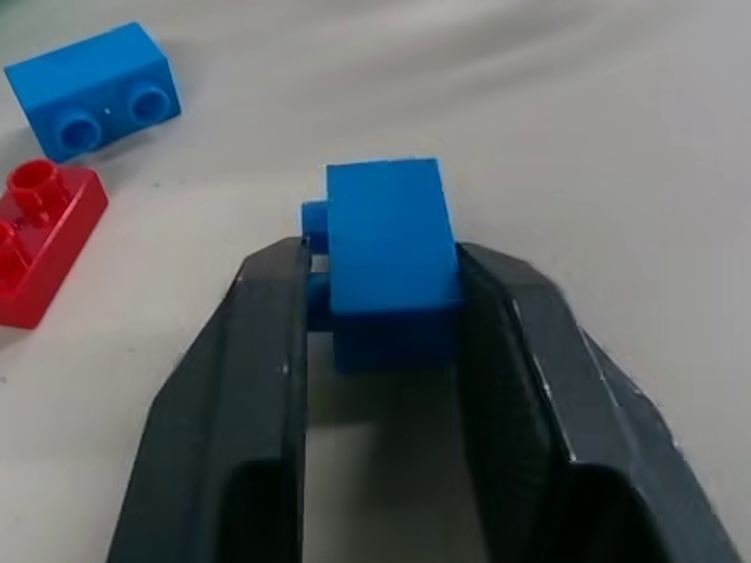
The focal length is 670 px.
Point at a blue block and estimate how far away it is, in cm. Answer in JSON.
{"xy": [105, 88], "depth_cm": 14.3}
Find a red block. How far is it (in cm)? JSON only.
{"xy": [15, 259], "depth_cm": 11.5}
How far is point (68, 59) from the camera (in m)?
0.15
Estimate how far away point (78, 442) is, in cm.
10.1
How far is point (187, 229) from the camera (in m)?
0.13
